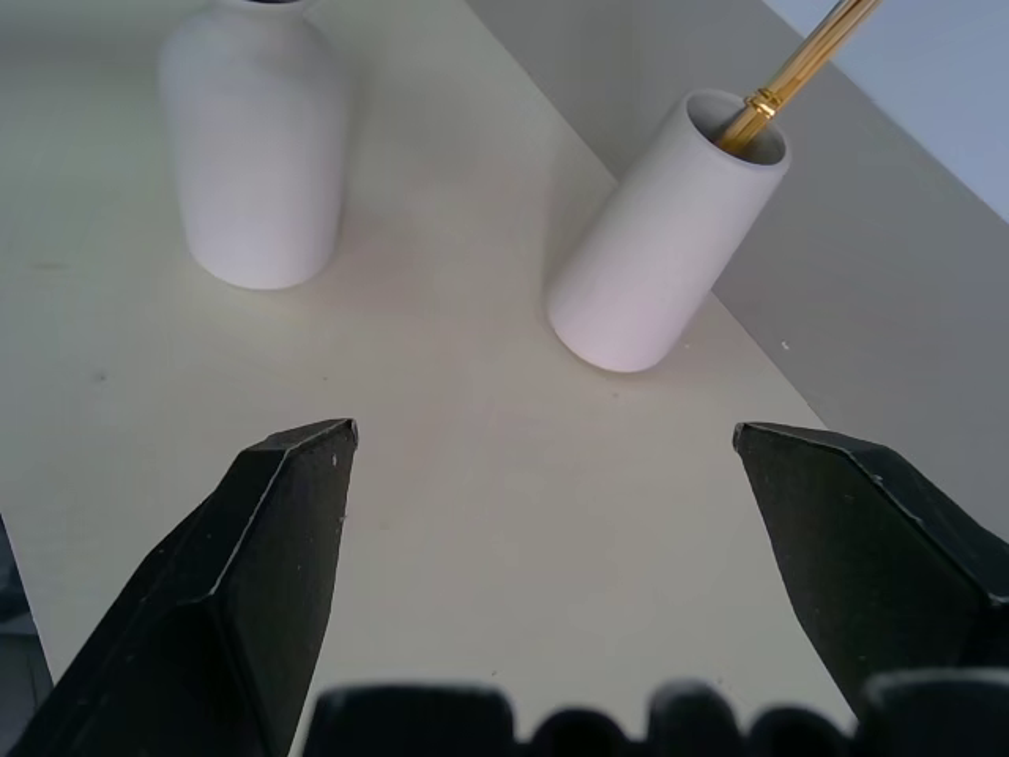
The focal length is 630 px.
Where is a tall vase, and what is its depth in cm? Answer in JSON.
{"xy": [249, 74], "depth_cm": 22.7}
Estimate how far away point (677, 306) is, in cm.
31.1
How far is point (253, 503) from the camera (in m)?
0.07
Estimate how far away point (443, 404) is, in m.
0.31
